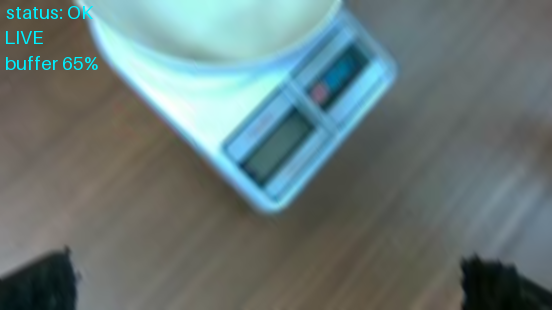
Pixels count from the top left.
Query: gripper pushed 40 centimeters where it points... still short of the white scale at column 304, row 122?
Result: nope
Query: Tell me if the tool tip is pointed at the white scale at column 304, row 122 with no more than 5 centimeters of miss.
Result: nope
